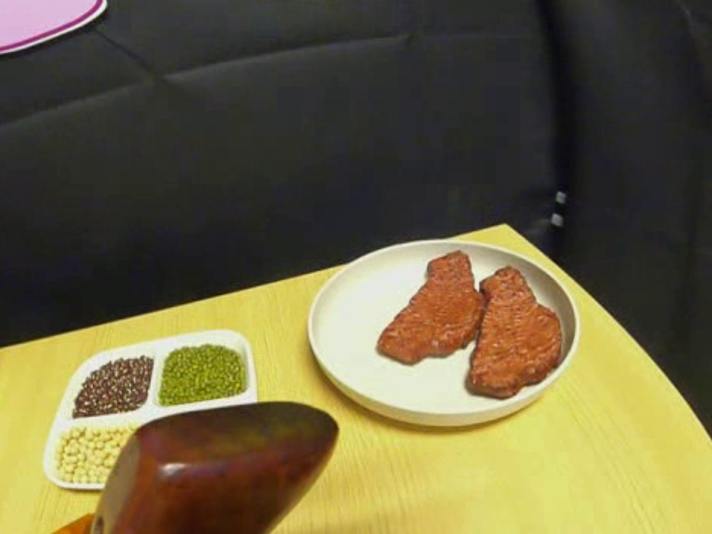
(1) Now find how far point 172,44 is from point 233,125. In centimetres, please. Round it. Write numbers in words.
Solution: Twelve centimetres.
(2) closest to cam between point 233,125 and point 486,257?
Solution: Point 486,257.
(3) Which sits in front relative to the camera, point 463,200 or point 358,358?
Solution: Point 358,358.
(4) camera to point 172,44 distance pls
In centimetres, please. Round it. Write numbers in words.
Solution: Forty-four centimetres.
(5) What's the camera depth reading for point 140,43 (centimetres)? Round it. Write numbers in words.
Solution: Forty-three centimetres.
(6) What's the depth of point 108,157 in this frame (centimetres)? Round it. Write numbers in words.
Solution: Forty-six centimetres.
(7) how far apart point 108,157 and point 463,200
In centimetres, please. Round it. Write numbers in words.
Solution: Forty-six centimetres.
